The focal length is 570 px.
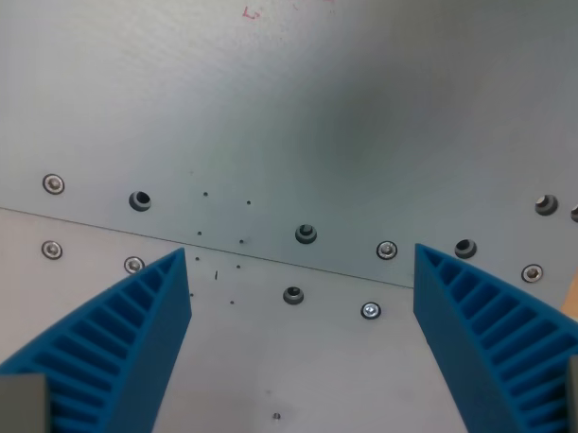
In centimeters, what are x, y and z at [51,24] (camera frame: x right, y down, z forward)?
(-19.2, -15.6, 46.9)

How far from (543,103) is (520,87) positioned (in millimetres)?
25

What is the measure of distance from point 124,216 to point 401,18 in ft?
0.994

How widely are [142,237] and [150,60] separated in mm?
169

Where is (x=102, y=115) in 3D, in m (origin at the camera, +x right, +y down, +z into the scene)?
(-0.161, -0.087, 0.501)

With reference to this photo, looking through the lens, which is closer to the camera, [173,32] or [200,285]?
[173,32]

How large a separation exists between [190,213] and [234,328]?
0.451ft

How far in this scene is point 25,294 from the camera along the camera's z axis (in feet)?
1.923

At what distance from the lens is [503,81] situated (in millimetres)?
469

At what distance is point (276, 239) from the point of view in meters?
0.546

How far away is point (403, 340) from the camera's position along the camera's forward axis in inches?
23.31

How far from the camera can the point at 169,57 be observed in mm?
475

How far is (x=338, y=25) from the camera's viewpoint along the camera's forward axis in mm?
456

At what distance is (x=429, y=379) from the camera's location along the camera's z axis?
0.614 m

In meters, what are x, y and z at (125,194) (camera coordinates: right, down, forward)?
(-0.151, -0.021, 0.533)

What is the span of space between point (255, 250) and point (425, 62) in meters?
0.229

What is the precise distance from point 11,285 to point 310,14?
15.57 inches

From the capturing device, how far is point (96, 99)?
1.623 feet

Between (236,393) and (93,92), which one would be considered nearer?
(93,92)

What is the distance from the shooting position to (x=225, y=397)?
63.6 centimetres

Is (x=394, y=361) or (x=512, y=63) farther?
(x=394, y=361)
